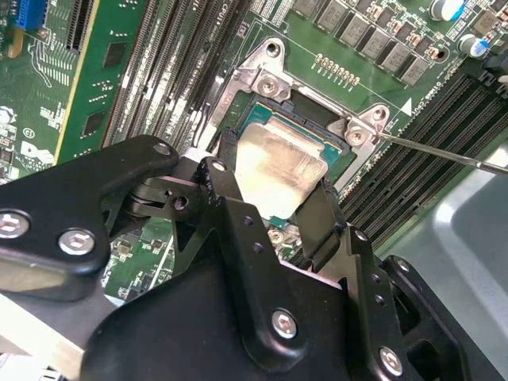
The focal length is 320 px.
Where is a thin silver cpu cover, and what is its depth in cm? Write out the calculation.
Position in the image: (281, 166)
Edge pixels: (238, 150), (311, 191)
Size in pixels = √((311 − 238)² + (191 − 150)²) = 84 px
True size ≈ 4.0 cm
Distance from the camera = focal length × true size ÷ size in pixels = 320 × 4.0 ÷ 84 = 15.2 cm
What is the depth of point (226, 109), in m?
0.140
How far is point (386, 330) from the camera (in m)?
0.075
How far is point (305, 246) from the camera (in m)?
0.137
